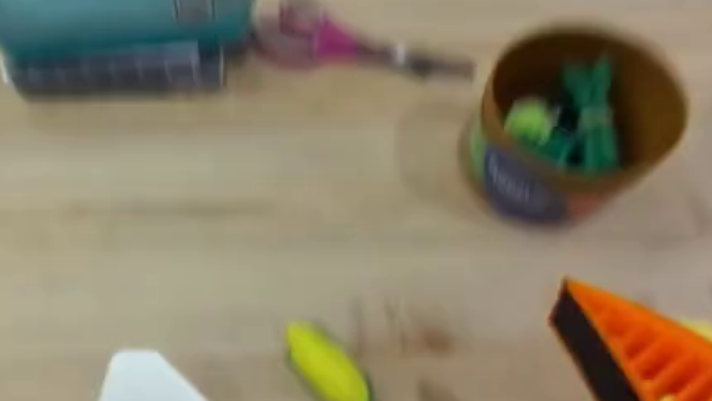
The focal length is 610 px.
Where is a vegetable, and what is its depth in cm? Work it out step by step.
Location: (326, 371)
Endpoints: (308, 390), (350, 355)
Size in the image = sqrt((350 - 308)^2 + (390 - 355)^2) = 55 px
True size: about 4.1 cm
Distance from the camera = focal length * true size / size in the image = 610 * 4.1 / 55 = 45.5 cm
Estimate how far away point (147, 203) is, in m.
0.518
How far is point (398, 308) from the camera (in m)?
0.479
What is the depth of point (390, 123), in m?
0.547
